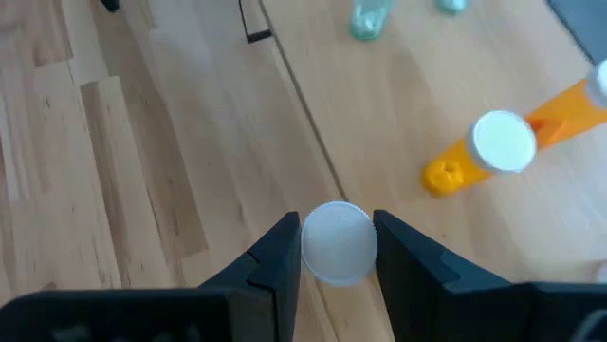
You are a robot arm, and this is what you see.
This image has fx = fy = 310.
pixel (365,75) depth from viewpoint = 20.2 cm
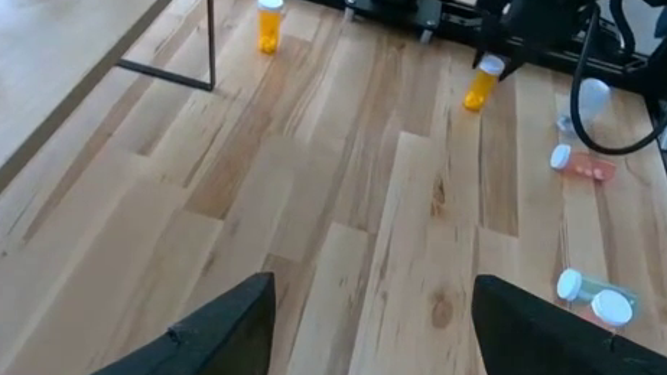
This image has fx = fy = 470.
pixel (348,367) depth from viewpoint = 34.0 cm
